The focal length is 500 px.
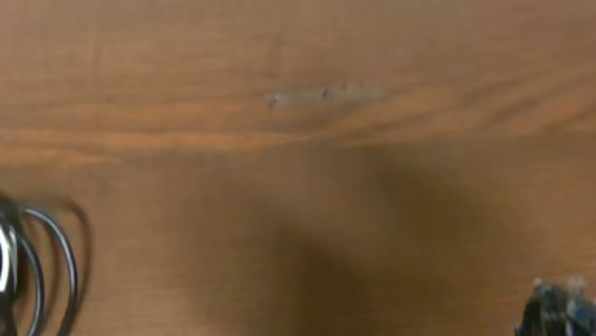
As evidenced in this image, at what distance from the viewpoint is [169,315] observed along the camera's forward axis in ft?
0.880

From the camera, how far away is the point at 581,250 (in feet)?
0.975

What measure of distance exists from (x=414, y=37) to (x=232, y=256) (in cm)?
21.8

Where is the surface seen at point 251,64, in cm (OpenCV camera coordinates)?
(-3.5, -7.6, 36.7)

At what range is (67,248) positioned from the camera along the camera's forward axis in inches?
10.65

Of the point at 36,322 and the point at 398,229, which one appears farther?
the point at 398,229

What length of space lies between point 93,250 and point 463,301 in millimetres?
209

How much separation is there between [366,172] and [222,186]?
3.57 inches

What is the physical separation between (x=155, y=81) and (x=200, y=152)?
73 mm

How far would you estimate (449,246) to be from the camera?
29.6 cm

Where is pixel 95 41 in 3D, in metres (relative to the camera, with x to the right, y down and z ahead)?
(-0.158, -0.099, 0.377)

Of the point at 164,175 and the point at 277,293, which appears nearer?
the point at 277,293

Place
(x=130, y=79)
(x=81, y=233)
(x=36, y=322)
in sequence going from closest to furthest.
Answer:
(x=36, y=322), (x=81, y=233), (x=130, y=79)

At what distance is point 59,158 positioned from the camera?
319mm

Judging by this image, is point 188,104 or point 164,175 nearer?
point 164,175

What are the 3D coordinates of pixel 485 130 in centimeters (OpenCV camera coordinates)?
(12.3, -2.5, 34.1)

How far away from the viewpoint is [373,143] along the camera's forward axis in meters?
0.332

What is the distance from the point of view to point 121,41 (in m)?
0.377

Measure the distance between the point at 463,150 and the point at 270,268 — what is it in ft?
0.483

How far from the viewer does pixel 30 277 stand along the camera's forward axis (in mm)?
276

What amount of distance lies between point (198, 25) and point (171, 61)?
0.042 meters

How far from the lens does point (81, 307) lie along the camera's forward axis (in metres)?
0.268

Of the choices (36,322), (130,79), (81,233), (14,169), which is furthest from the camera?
(130,79)
